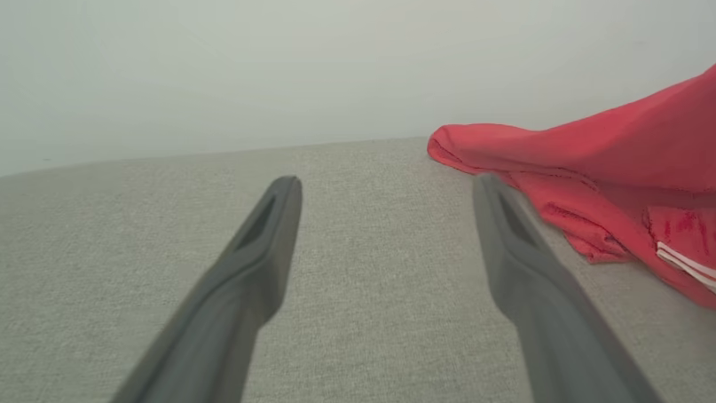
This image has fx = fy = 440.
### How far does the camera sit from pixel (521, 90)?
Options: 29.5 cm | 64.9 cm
64.9 cm

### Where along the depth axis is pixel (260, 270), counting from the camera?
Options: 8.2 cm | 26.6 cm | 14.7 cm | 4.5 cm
8.2 cm

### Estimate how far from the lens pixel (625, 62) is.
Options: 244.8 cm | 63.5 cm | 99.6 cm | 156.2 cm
63.5 cm

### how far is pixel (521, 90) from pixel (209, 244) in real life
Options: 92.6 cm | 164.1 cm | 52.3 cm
52.3 cm

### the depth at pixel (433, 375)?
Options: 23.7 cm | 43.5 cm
23.7 cm

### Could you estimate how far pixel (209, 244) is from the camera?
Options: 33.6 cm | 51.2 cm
33.6 cm

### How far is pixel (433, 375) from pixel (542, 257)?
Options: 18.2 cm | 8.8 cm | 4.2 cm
18.2 cm

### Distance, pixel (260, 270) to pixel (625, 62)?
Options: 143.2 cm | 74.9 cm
74.9 cm

